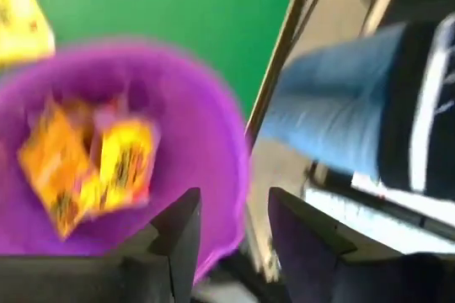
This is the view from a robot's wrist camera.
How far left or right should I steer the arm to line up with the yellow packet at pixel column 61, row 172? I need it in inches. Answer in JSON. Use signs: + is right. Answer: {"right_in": -4.4}
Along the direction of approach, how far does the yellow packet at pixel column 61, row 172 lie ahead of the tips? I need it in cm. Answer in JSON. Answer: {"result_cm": 6.8}
